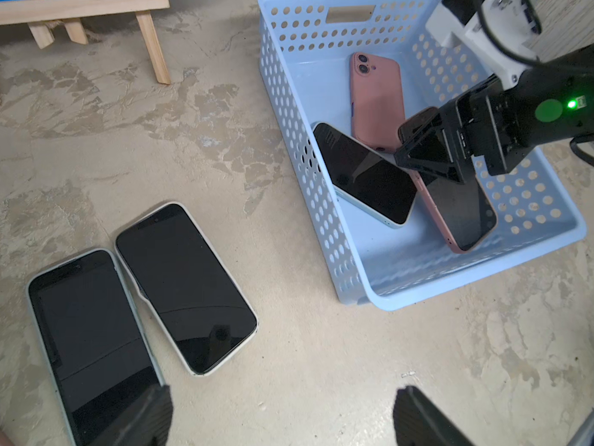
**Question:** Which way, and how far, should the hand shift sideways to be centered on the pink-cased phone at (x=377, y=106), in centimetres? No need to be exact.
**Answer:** 12 cm right.

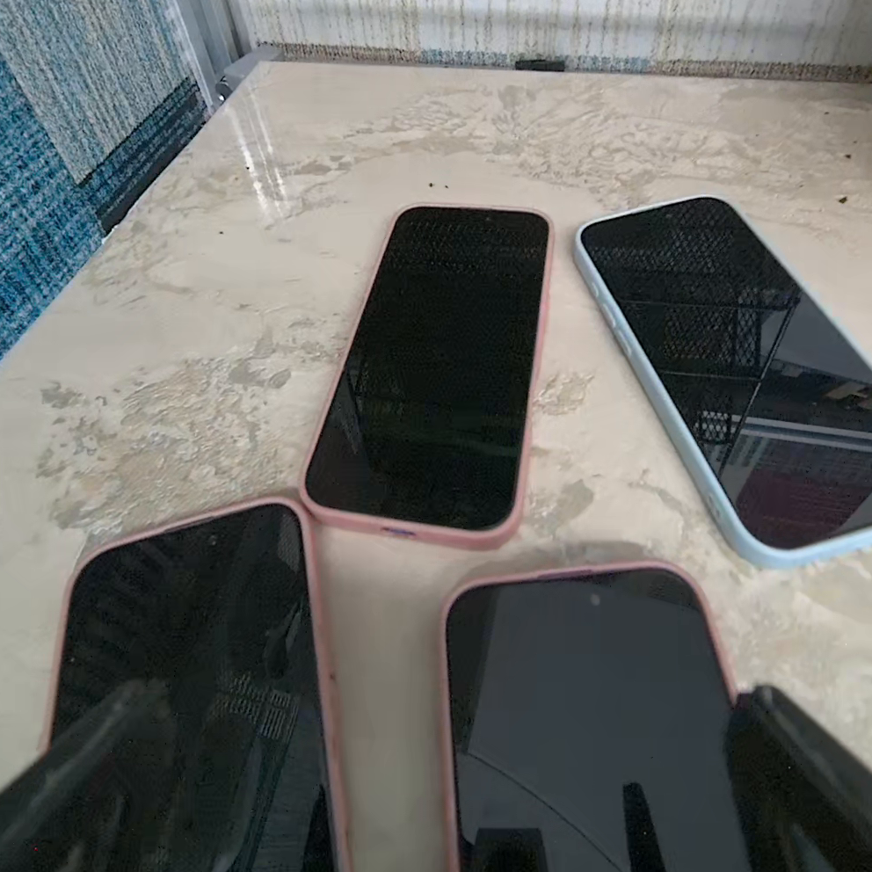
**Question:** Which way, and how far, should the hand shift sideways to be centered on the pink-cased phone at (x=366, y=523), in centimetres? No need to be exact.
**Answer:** 3 cm left.

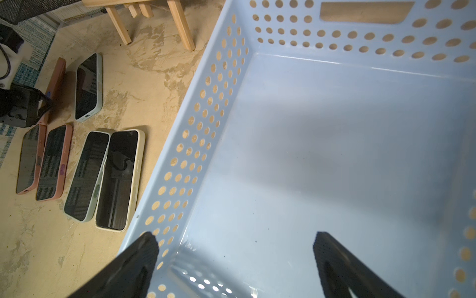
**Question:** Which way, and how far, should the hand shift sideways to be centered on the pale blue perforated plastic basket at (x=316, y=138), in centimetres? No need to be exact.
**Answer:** 9 cm right.

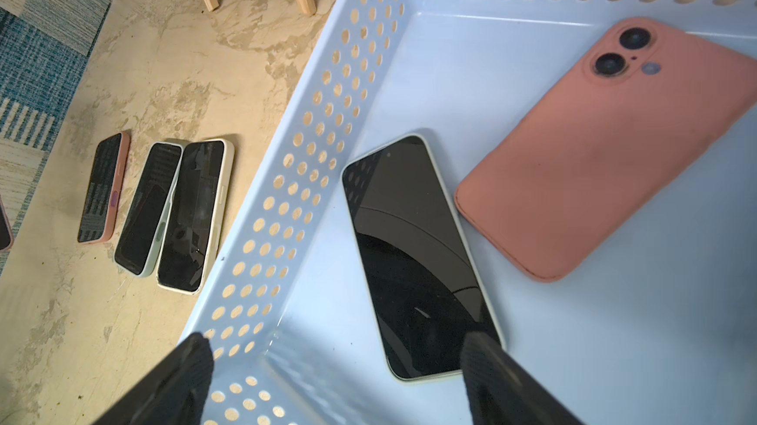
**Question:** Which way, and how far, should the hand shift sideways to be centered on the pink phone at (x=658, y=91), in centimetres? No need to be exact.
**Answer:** 18 cm right.

